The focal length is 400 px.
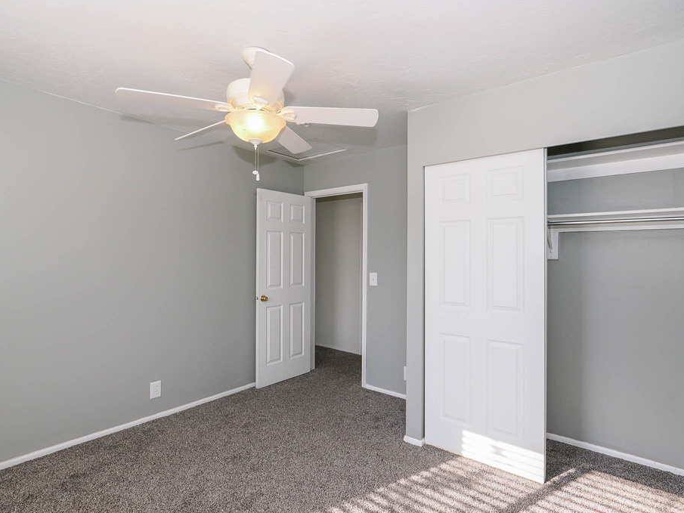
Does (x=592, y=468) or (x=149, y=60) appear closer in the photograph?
(x=149, y=60)

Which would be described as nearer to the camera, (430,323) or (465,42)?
(465,42)

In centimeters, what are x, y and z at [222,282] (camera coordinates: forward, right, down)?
(381, -113, 24)

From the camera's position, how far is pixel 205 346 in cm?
367

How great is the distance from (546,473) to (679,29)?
251 cm

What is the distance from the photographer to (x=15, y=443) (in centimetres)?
254

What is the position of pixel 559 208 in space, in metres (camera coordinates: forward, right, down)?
(2.92, 1.56, -0.35)

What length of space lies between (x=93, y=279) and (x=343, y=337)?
141 inches

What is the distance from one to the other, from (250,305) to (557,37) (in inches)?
129

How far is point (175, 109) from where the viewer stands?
289cm

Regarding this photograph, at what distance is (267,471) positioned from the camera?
2.52 metres

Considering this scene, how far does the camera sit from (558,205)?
2918mm

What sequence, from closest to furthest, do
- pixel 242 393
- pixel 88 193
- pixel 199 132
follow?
pixel 199 132 → pixel 88 193 → pixel 242 393

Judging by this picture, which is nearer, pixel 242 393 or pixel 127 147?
pixel 127 147

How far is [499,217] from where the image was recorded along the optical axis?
2.58 metres

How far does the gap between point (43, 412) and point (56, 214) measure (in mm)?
1319

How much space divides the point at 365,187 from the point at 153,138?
2011 mm

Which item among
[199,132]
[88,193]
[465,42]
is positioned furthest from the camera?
[88,193]

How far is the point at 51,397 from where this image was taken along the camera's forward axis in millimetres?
2698

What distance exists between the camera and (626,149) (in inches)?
97.0

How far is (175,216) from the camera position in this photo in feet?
11.2

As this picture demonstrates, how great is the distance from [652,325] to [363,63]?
2.38m

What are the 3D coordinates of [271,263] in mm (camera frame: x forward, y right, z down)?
(4162, -728, 70)
